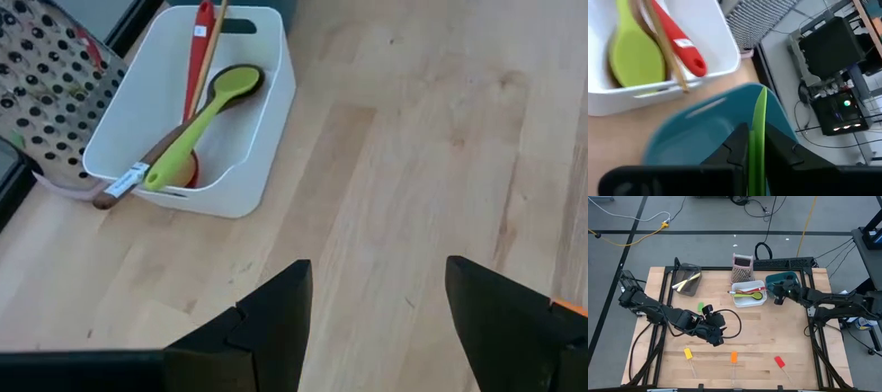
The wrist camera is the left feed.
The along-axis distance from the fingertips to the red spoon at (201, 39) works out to 11 inches.
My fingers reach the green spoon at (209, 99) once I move 6 inches left, 1 inch up and 11 inches forward.
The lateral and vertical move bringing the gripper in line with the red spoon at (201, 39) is 6 inches left and 3 inches up.
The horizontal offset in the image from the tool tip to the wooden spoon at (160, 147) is 6 inches left.
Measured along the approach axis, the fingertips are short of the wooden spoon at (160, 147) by 8 inches.
